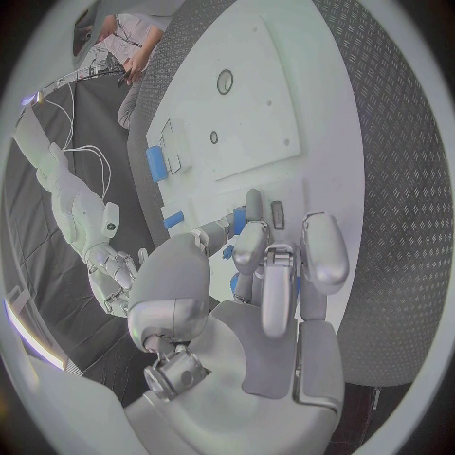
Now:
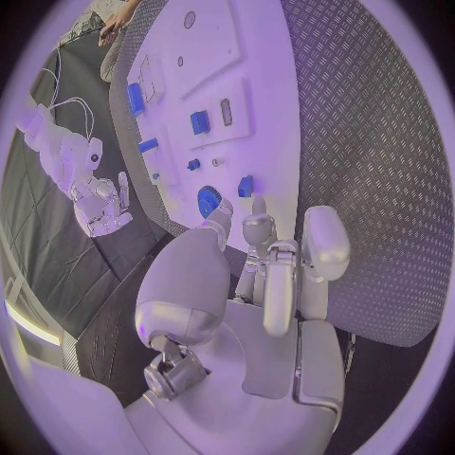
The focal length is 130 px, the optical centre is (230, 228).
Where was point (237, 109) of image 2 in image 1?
[292, 215]
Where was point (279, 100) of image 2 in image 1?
[340, 210]
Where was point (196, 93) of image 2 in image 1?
[236, 180]
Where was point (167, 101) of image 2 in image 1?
[196, 178]
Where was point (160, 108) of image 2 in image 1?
[187, 182]
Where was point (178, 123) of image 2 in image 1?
[211, 206]
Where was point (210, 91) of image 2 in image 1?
[257, 184]
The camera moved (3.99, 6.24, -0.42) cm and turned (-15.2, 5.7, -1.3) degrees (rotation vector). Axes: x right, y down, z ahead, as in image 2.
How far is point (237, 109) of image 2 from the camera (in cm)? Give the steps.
Same point in image 1: (292, 215)
Lens distortion: too large to triangulate
Depth ≈ 11.5 cm
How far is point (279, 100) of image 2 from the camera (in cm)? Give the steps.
Same point in image 1: (340, 210)
Lens distortion: too large to triangulate
Depth ≈ 9.4 cm
